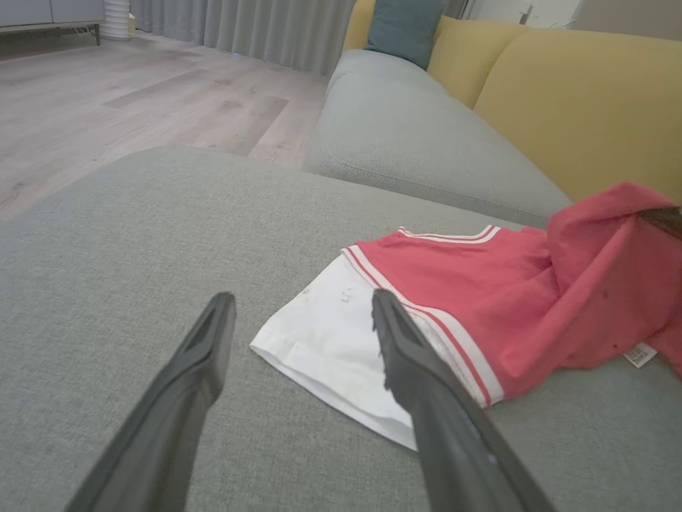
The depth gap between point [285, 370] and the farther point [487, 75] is 1.346 meters.
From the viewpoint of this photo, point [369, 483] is 0.170 meters away.
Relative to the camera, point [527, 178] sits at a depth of 0.756 meters.
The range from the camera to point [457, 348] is 0.227 meters.
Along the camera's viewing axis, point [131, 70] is 2.018 meters out.
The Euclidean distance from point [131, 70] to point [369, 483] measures 2.590 meters.
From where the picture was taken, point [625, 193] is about 0.280 meters away.
